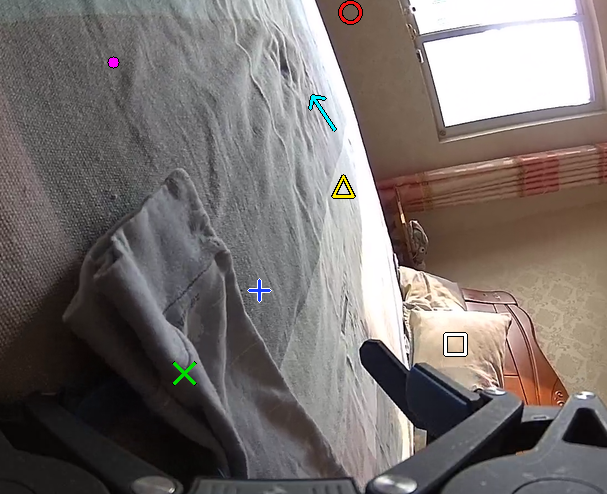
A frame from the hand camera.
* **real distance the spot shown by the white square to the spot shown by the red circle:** 201 centimeters
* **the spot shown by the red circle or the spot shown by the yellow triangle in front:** the spot shown by the yellow triangle
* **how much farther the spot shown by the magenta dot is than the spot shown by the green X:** 5 centimeters
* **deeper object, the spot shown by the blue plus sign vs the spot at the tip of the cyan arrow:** the spot at the tip of the cyan arrow
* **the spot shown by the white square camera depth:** 137 centimeters
